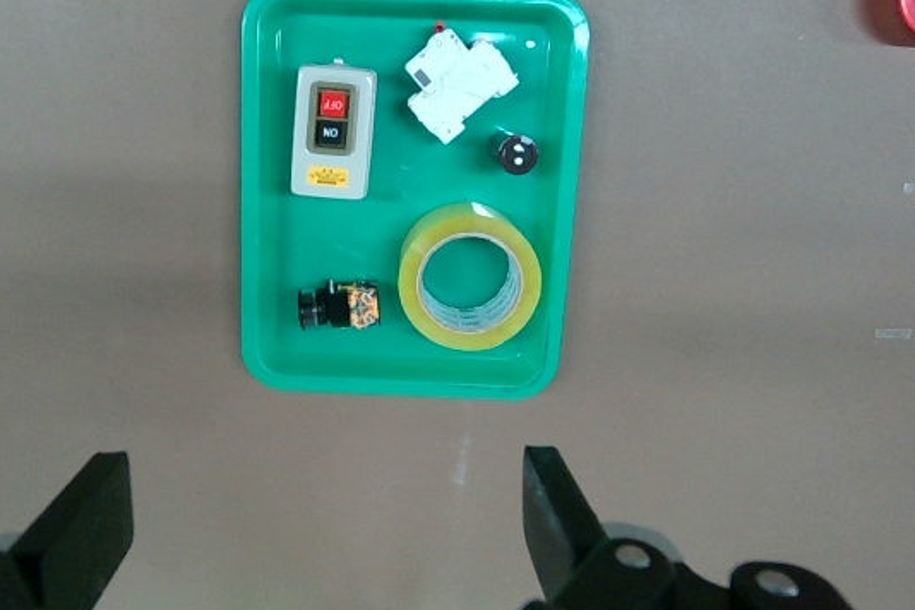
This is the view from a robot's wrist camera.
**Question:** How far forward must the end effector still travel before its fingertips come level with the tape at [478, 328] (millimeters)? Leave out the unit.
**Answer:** 361

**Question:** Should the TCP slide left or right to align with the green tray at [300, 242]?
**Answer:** left

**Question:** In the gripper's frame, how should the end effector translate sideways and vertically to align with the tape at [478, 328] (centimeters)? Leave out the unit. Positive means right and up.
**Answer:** (+9.5, -6.3)

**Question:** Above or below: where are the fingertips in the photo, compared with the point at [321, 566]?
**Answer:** above

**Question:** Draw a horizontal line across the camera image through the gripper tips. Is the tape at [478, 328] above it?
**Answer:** yes

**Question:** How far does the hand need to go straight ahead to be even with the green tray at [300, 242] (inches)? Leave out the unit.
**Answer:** 15.7

